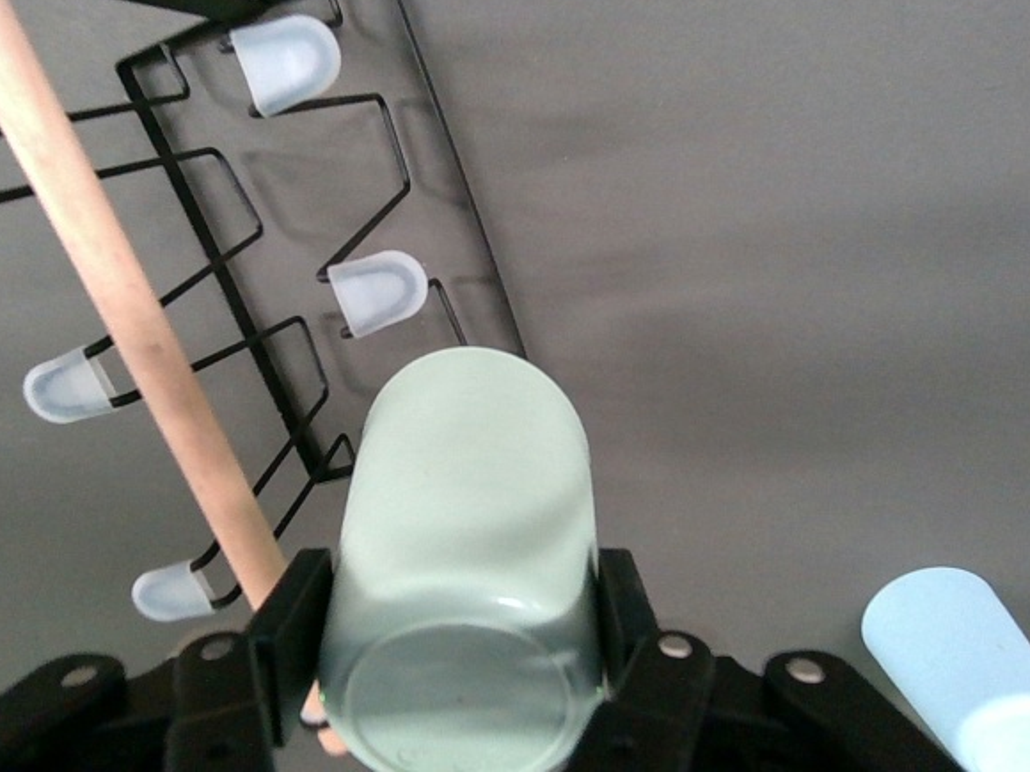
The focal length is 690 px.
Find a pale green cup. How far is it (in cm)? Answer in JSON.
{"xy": [460, 652], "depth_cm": 12.1}
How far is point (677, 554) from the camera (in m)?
0.387
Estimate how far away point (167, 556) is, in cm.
40.0
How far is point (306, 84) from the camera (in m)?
0.170
